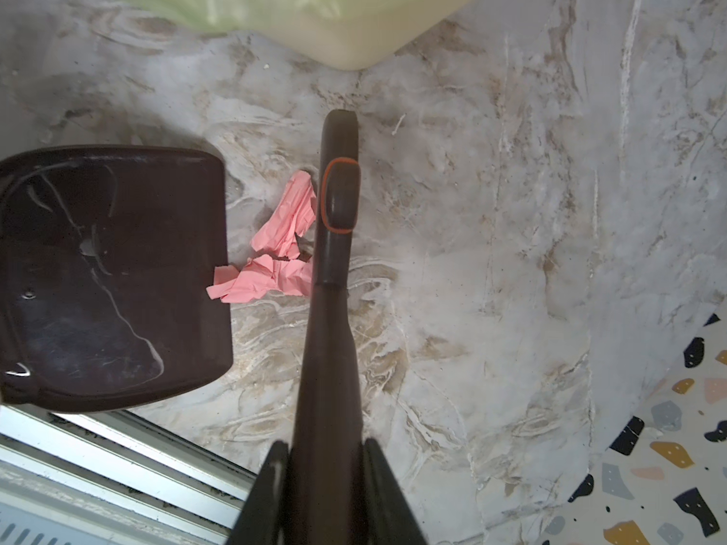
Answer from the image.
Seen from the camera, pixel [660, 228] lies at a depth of 41.4 centimetres.
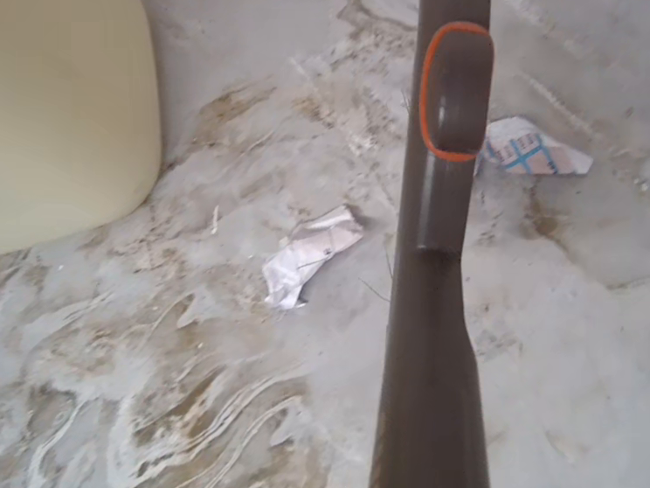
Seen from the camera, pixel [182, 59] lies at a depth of 44.5 centimetres.
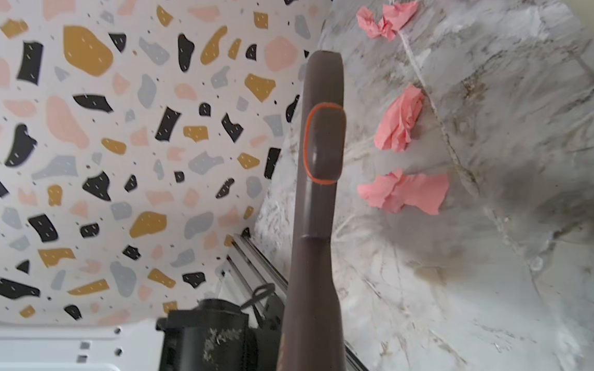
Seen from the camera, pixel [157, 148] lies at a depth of 58.8 centimetres.
